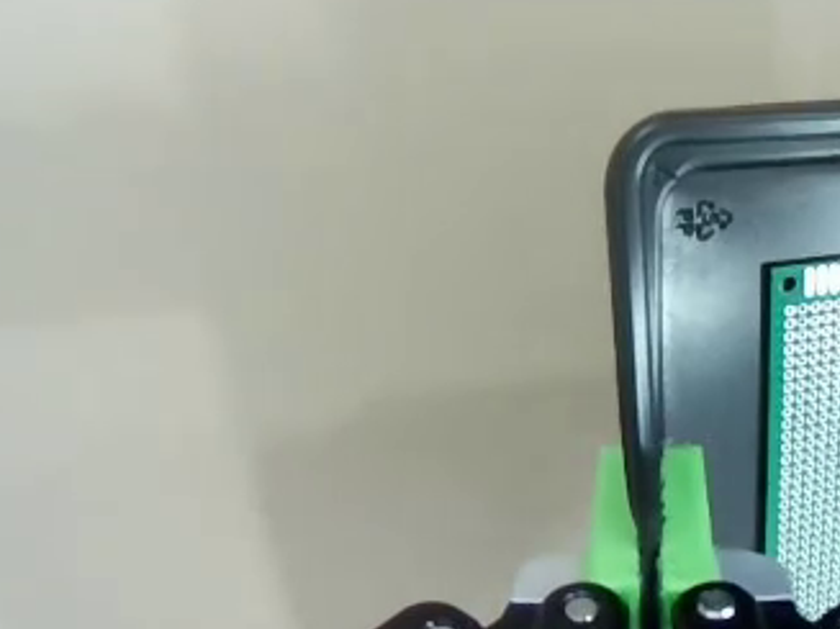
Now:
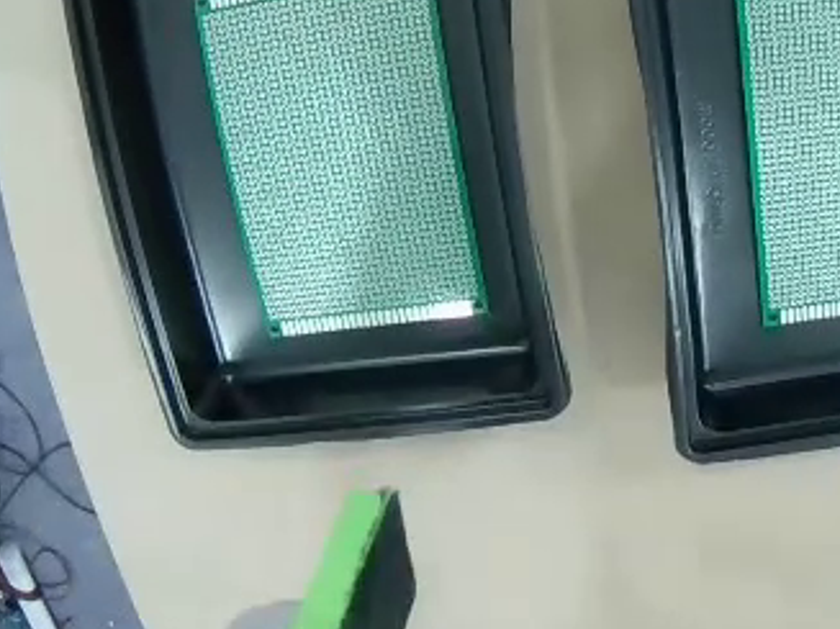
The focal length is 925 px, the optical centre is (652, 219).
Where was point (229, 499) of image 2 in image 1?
out of view
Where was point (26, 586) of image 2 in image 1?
out of view
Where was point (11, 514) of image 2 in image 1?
out of view
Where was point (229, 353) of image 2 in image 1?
out of view
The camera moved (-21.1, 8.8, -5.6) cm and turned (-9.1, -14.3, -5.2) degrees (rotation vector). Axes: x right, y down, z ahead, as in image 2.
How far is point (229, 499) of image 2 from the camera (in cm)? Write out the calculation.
Match in image 1: out of view, so can't triangulate
Depth by eye ≈ 32.9 cm
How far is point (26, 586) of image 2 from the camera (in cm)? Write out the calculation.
Match in image 1: out of view, so can't triangulate
Depth by eye ≈ 136.1 cm
